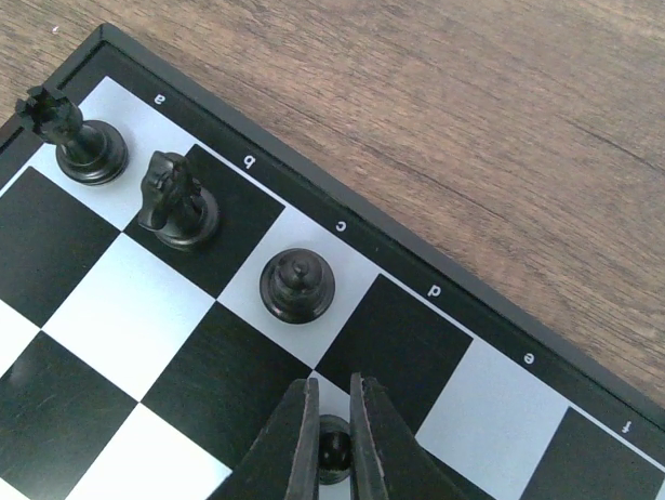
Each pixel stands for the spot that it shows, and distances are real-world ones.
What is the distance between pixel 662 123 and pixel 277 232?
0.481 feet

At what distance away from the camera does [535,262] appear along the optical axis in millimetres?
140

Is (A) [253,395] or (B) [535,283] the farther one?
(B) [535,283]

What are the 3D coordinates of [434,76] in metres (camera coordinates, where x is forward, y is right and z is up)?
(0.149, 0.036, 0.061)

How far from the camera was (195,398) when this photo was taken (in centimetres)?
10.6

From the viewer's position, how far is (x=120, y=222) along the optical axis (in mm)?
112

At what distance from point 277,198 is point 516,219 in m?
0.08

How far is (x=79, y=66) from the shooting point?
0.389 ft

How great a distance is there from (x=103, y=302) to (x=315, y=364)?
0.189 ft

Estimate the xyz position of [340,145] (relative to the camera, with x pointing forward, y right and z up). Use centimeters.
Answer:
(14.0, 0.2, 3.5)

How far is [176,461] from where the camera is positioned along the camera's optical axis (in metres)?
0.10

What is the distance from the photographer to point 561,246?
142 millimetres

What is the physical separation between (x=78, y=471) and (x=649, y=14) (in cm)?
24.1

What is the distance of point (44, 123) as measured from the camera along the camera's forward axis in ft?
0.29

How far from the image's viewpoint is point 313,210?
0.12 m

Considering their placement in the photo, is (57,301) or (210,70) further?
(210,70)

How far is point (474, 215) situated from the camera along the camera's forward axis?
14.0 cm

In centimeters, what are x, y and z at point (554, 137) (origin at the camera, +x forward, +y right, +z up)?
(14.9, 7.8, 3.9)

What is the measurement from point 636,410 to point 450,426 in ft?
0.18

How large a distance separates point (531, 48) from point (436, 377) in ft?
0.41
